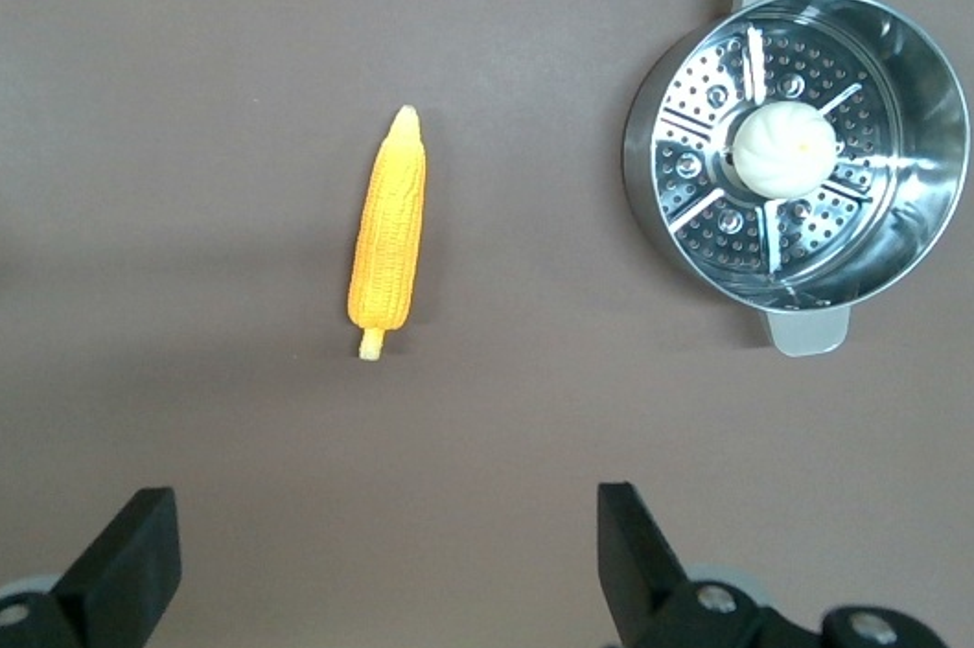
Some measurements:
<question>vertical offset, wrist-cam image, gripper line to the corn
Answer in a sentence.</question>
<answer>Offset is 3.7 cm up.</answer>
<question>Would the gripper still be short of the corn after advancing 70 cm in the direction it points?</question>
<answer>no</answer>
